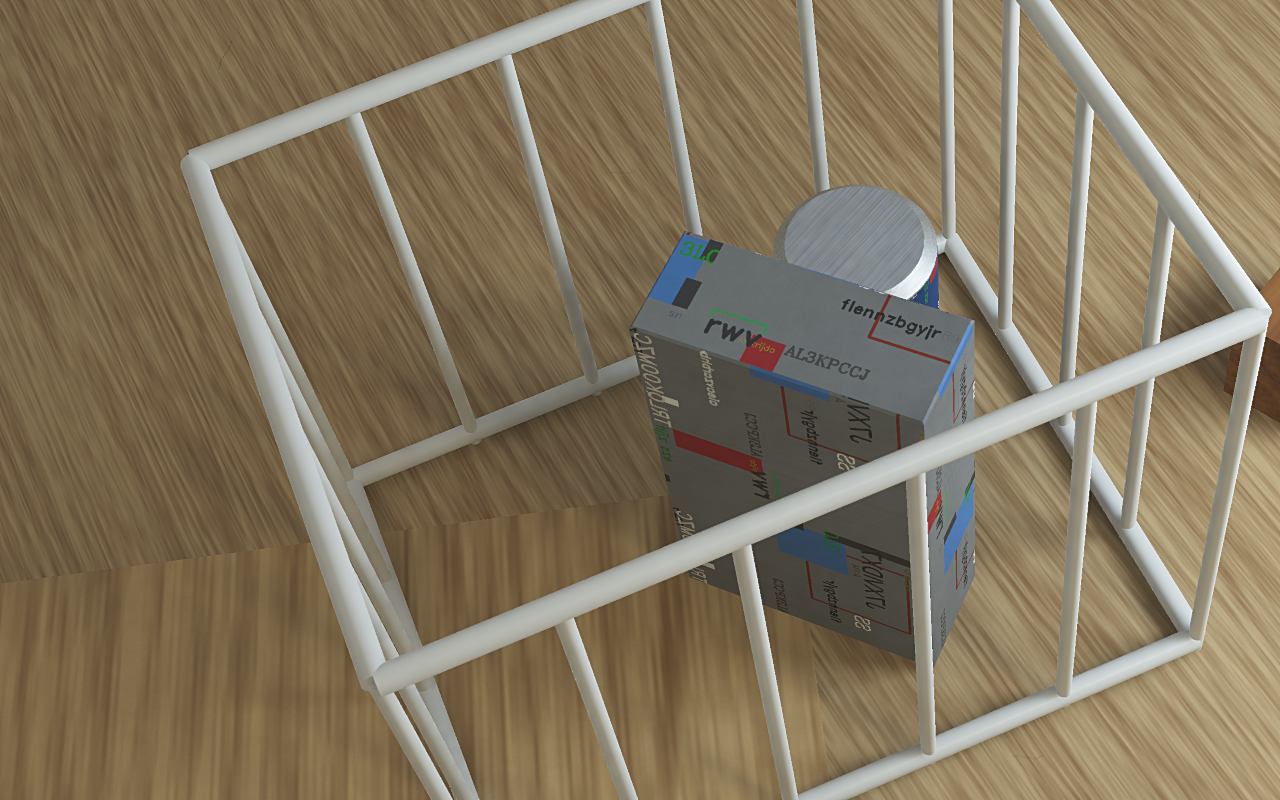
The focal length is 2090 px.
### How far does the camera sit from pixel (434, 537)? Answer in a sentence.
By my estimate, pixel (434, 537) is 79.2 centimeters from the camera.

### How much farther away does pixel (190, 416) sit than pixel (894, 534)? Answer in a sentence.
Behind pixel (894, 534), at a greater camera distance, sits pixel (190, 416), by 17.3 centimeters.

### The box at (805, 413) and pixel (91, 27): which is further from the camera? Answer in a sentence.
Of the box at (805, 413) and pixel (91, 27), the camera is farther from pixel (91, 27).

### How far is pixel (888, 227) from me, looking through this camera? Answer in a sentence.
From the lens, pixel (888, 227) is about 67.5 centimeters away.

### Along the viewing direction, how far away is pixel (238, 283)? Answer in a sentence.
In this image, the depth of pixel (238, 283) is roughly 61.0 centimeters.

### Distance of pixel (203, 330) from the lens? Answer in a sentence.
From where the picture was taken, pixel (203, 330) is about 86.1 centimeters away.

